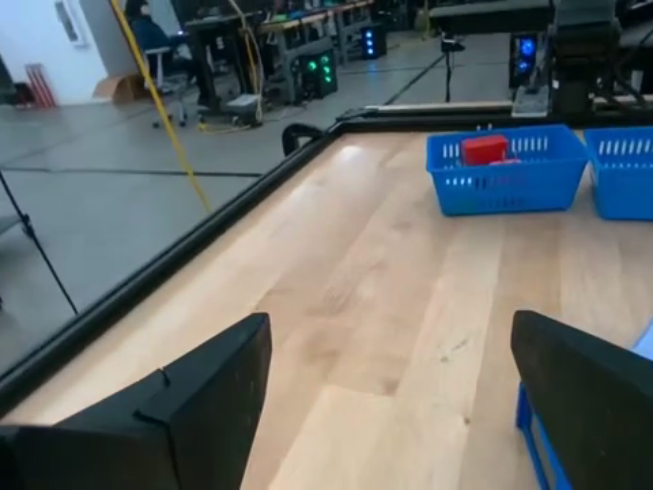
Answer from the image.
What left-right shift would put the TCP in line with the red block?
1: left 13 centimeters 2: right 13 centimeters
2: right 13 centimeters
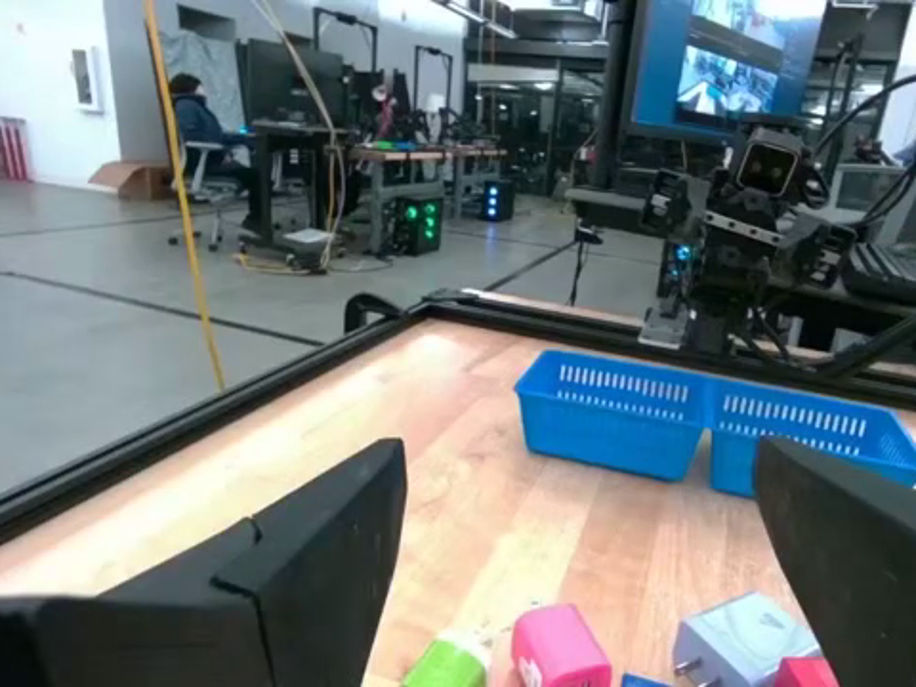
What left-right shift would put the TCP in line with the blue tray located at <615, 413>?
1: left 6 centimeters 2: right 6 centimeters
2: right 6 centimeters
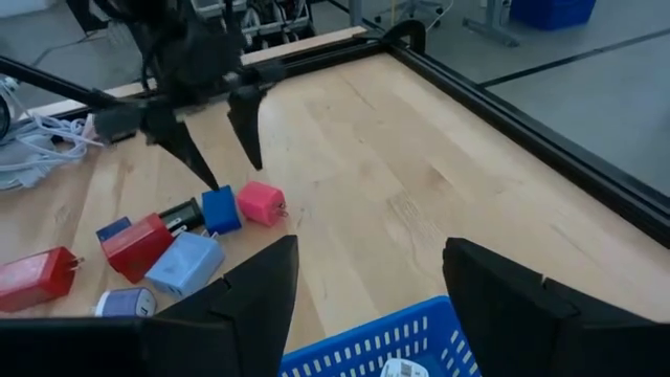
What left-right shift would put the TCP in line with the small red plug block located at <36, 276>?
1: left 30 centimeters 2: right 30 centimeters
1: left 30 centimeters
